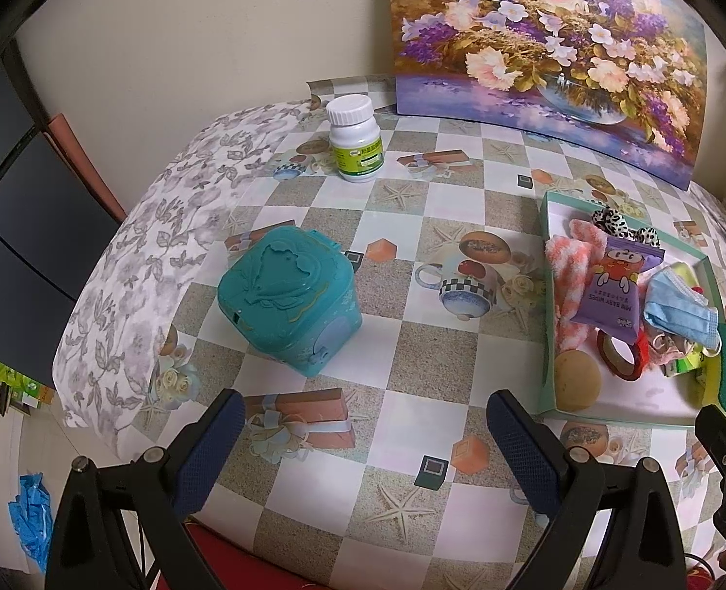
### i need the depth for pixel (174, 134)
~68.3 centimetres

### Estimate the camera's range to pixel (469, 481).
~17.7 centimetres

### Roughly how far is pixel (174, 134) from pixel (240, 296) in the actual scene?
~86.9 centimetres

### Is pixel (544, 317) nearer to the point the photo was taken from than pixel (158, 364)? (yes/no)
yes

